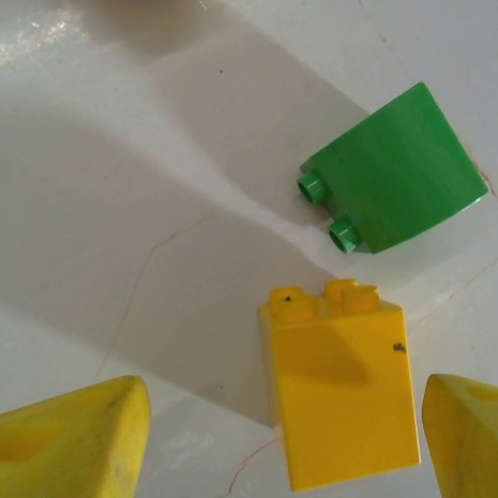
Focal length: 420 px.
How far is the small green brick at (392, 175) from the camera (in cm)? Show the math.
True span ≈ 3.8 cm
Edges: (330, 213), (455, 137)
Span in the image = √((455 − 330)² + (213 − 137)²) = 146 px
Depth = focal length × true span ÷ span in the image = 420 × 3.8 ÷ 146 = 10.9 cm
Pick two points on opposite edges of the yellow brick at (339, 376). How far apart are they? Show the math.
True span ≈ 4.9 cm
Edges: (327, 284), (354, 478)
Span in the image = √((354 − 327)² + (478 − 284)²) = 196 px
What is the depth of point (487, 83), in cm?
13.5
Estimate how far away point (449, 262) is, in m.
0.13
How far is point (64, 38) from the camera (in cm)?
11.5
